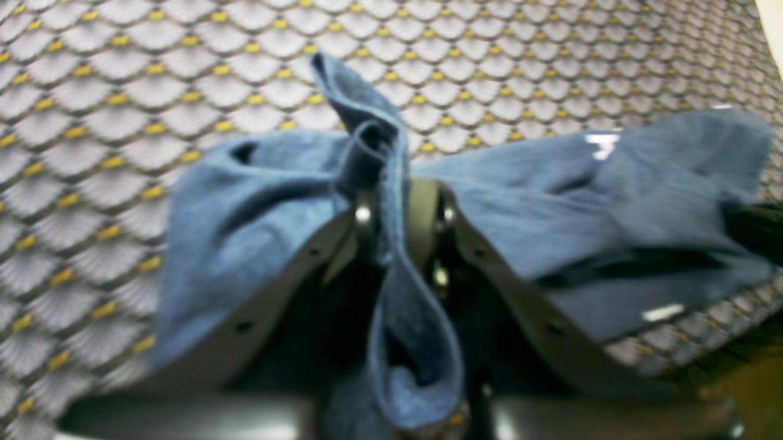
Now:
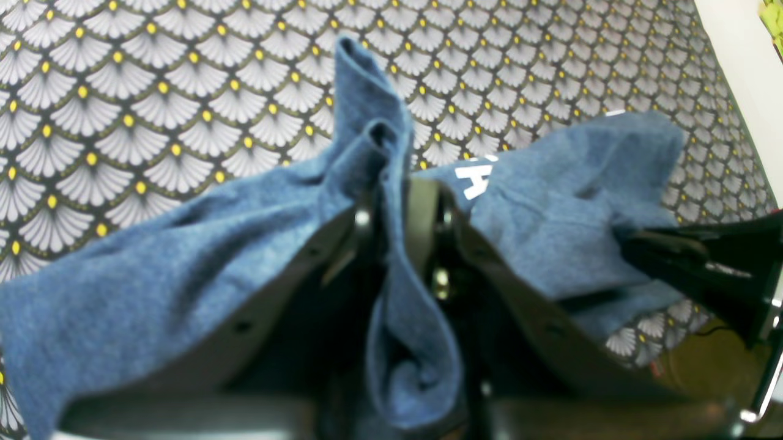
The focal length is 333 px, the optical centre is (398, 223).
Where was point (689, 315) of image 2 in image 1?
[777, 290]
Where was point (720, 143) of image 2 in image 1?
out of view
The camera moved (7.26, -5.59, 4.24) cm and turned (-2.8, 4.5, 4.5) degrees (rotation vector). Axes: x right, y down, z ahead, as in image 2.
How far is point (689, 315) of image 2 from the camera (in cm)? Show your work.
Match in image 1: (777, 290)
Lens distortion: too large to triangulate
Depth by eye ≈ 26.6 cm
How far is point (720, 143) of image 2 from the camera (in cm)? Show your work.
Match in image 1: out of view, so can't triangulate
Depth by eye ≈ 35.2 cm
